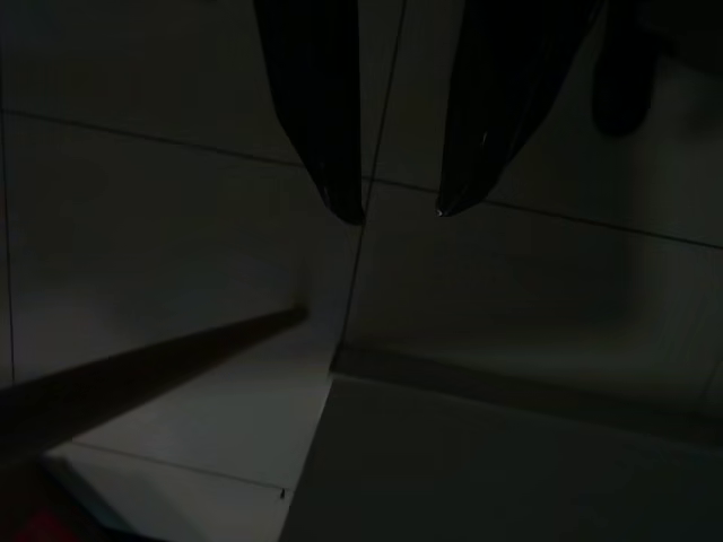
* **point (x=371, y=343) camera distance:** 70.5 cm
* **point (x=415, y=206) camera distance:** 63.2 cm
* **point (x=254, y=158) camera distance:** 63.1 cm
* **point (x=367, y=329) camera distance:** 69.9 cm
* **point (x=130, y=399) camera distance:** 30.3 cm
* **point (x=393, y=104) camera distance:** 59.6 cm
* **camera range to point (x=366, y=412):** 56.0 cm
